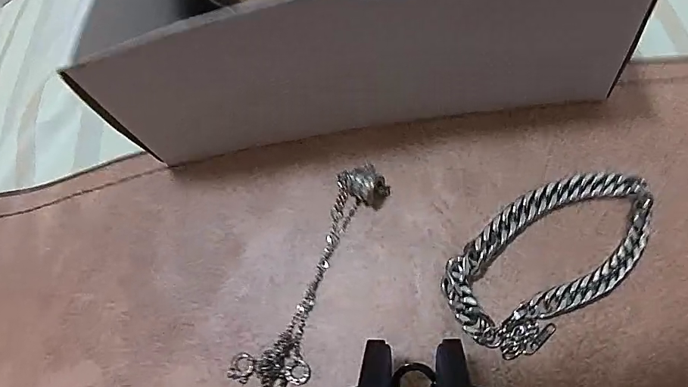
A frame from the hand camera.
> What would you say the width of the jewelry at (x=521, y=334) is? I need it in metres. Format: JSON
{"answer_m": 0.041}
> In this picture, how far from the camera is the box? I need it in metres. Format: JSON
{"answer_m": 0.121}
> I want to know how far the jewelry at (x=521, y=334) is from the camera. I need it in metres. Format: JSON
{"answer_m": 0.138}
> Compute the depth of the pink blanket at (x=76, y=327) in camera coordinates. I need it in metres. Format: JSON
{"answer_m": 0.148}
